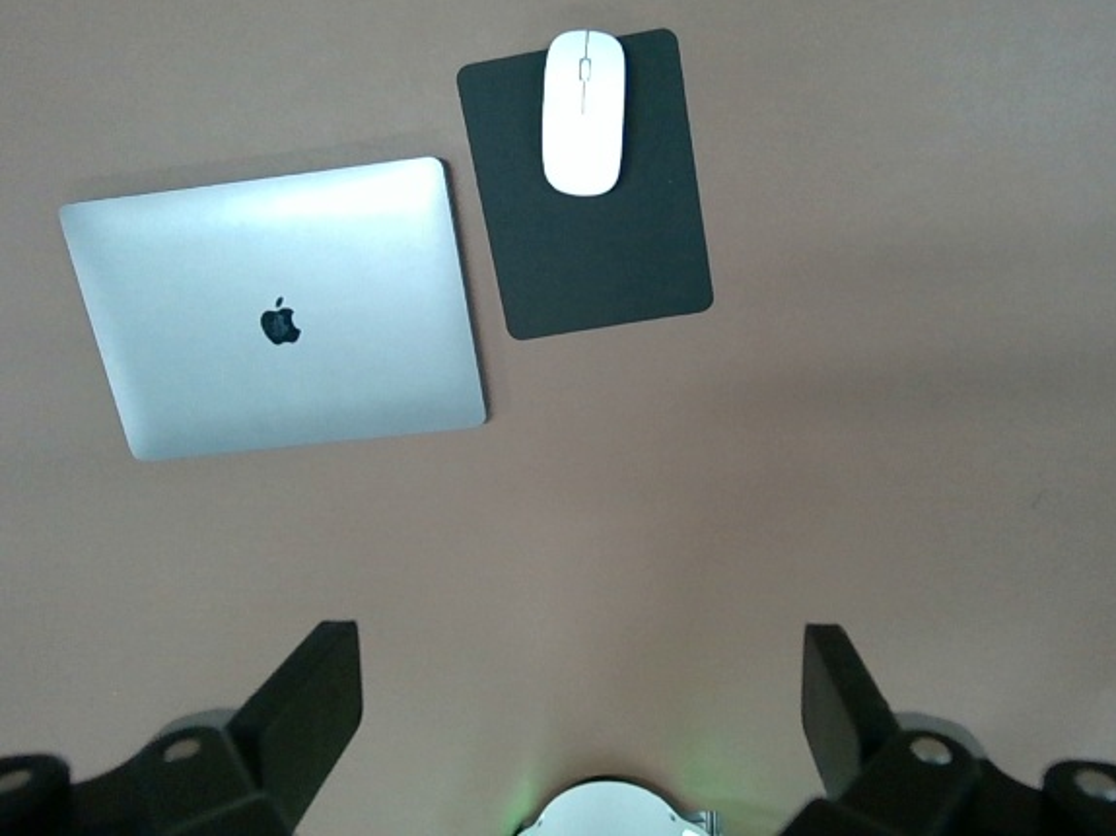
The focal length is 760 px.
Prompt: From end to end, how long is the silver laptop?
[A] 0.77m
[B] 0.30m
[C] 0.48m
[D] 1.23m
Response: [B] 0.30m

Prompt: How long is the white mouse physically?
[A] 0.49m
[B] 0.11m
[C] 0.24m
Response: [B] 0.11m

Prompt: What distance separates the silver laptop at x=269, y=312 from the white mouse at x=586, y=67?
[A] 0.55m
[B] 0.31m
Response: [B] 0.31m

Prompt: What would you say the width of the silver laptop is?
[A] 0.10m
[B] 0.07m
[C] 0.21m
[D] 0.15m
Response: [C] 0.21m

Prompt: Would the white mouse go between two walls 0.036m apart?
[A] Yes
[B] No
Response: [B] No

